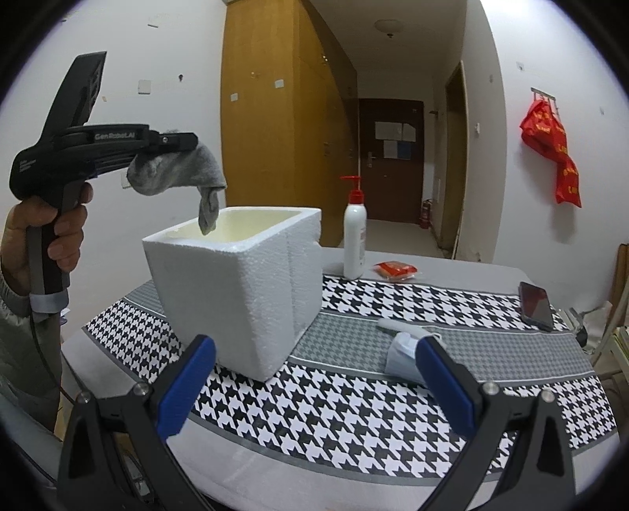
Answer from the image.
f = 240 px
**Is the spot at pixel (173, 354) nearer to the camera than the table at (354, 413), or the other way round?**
The table at (354, 413) is closest.

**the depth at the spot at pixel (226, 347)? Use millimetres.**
About 244 mm.

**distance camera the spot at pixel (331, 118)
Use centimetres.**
It's roughly 199.6 cm from the lens.

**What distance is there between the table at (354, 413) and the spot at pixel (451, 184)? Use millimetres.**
About 2802 mm, straight-line.

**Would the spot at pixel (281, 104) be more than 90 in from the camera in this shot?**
no

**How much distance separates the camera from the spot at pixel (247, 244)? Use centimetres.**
Approximately 19.5 cm.

